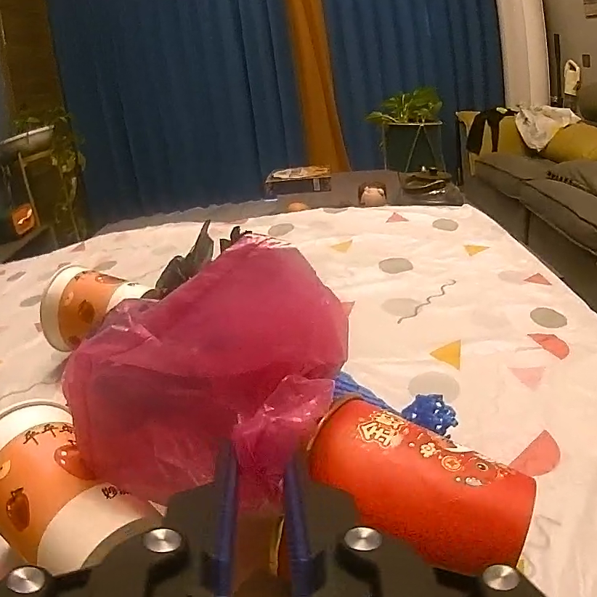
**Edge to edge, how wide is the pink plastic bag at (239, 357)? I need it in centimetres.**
6.8

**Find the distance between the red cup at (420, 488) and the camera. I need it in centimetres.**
13.3

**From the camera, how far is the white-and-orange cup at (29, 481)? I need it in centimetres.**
15.2

